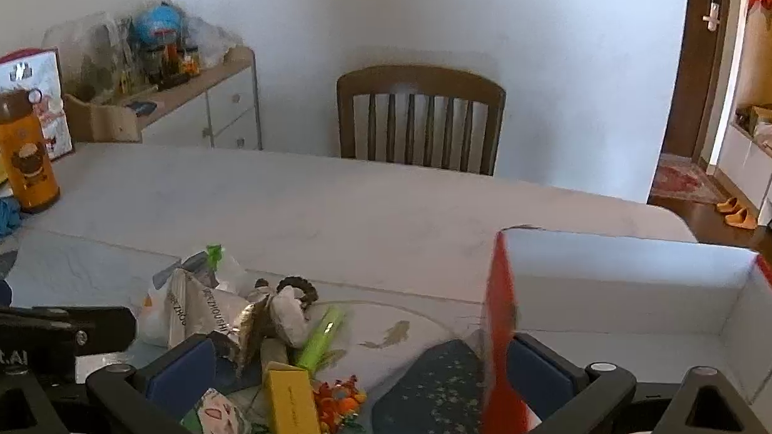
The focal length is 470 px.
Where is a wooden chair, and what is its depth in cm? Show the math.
Pixel: (420, 120)
Endpoints: (336, 105), (501, 125)
Size in pixels = sqrt((501 - 336)**2 + (125 - 105)**2) = 166 px
Real size ~ 44.6 cm
Distance = focal length * real size / size in pixels = 470 * 44.6 / 166 = 126.3 cm
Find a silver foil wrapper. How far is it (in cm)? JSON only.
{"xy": [251, 320], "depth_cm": 38.6}
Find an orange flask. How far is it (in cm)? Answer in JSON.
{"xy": [27, 151], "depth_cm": 57.5}
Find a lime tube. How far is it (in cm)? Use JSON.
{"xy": [323, 328], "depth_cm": 41.3}
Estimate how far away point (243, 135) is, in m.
1.365
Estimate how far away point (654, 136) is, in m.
1.220
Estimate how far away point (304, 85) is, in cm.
139.0
